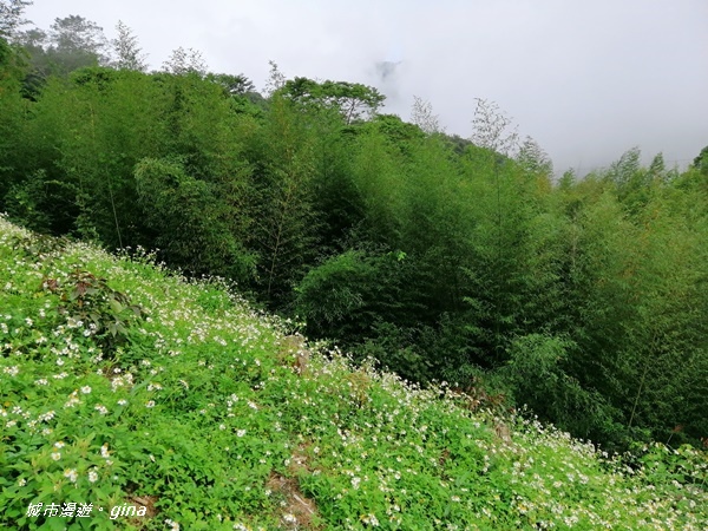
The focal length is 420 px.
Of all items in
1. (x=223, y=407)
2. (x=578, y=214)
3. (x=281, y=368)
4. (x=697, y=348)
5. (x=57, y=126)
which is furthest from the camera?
(x=57, y=126)

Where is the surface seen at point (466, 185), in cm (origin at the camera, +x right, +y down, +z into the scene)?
(154, -109, 568)

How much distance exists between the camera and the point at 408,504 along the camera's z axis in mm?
2424

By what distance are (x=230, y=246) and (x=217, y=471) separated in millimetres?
4366

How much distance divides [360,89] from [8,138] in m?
10.8

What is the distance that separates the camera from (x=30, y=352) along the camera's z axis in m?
2.26

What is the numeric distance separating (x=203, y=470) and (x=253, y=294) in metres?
4.29

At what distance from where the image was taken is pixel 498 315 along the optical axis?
5.24m

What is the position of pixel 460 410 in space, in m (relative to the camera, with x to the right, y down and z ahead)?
(0.96, 1.30, 3.76)

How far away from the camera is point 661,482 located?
3.79m

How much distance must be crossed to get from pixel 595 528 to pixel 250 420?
2.35 m

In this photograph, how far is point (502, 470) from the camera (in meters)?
2.99

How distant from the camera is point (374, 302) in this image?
591 cm

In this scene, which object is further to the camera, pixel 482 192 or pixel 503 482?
pixel 482 192

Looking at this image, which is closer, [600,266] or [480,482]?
[480,482]

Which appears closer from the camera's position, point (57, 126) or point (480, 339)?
point (480, 339)

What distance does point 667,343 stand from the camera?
4.86m

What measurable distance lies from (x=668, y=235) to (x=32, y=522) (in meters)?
6.42

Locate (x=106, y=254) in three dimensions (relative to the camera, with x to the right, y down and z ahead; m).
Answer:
(-3.10, -0.14, 5.23)

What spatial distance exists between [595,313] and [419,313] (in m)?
2.22

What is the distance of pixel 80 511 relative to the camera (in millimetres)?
1479

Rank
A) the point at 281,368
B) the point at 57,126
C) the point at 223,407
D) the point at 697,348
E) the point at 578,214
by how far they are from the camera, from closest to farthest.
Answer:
the point at 223,407 < the point at 281,368 < the point at 697,348 < the point at 578,214 < the point at 57,126

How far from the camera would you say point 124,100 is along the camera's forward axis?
6.20 metres
